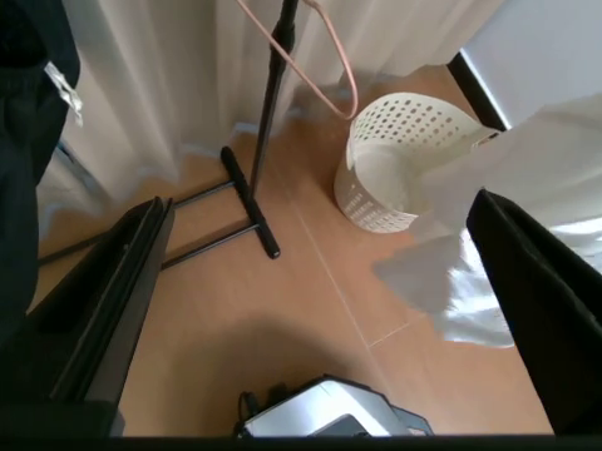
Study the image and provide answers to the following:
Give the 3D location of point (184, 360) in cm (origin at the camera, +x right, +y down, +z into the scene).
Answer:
(-34.0, 39.4, 119.1)

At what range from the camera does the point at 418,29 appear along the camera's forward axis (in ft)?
4.179

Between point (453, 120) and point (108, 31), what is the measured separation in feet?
3.146

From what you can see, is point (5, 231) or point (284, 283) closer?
point (5, 231)

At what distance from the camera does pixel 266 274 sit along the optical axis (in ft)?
4.264

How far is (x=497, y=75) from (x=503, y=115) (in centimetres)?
14.4

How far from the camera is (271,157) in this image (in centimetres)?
140.7

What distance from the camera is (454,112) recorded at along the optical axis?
1208 mm

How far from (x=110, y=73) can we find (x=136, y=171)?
0.513m

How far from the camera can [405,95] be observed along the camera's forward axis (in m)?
1.194

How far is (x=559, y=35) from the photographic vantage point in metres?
1.214

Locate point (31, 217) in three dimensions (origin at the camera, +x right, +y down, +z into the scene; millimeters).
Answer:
(-351, -11, 524)

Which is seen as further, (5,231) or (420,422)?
(420,422)

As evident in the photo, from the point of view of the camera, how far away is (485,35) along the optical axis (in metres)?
1.426

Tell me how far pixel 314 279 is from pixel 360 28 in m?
0.739

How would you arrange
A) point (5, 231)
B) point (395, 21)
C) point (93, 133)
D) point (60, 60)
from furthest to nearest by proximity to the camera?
point (395, 21)
point (93, 133)
point (60, 60)
point (5, 231)

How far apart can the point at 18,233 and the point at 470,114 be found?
155.2 centimetres

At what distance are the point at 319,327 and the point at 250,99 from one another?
73.3cm

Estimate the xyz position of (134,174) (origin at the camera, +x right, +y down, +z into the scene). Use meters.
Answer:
(-0.519, -0.159, 1.265)

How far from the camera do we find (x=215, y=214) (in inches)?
51.98

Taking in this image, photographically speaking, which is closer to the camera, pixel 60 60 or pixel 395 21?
pixel 60 60

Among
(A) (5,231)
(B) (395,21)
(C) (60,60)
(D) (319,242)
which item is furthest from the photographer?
(D) (319,242)

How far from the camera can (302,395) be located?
100.4 cm
